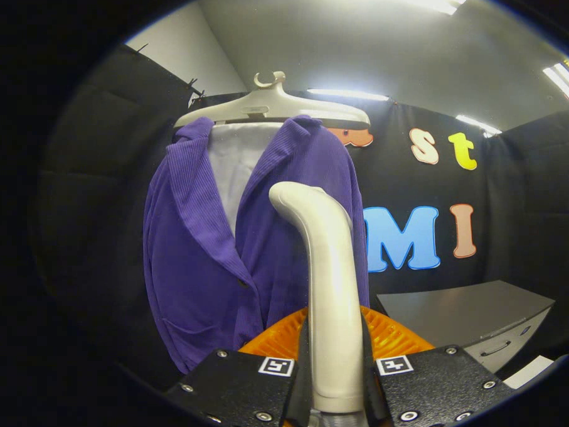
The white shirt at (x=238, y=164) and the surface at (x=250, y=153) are 1 inch apart.
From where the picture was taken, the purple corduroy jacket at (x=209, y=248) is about 9 inches away.
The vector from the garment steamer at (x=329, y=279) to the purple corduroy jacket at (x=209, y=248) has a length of 7 inches.
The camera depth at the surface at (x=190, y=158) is 10 inches.
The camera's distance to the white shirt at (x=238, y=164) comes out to 12 inches.
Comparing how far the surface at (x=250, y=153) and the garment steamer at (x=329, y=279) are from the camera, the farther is the surface at (x=250, y=153).
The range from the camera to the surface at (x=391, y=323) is 4 inches.
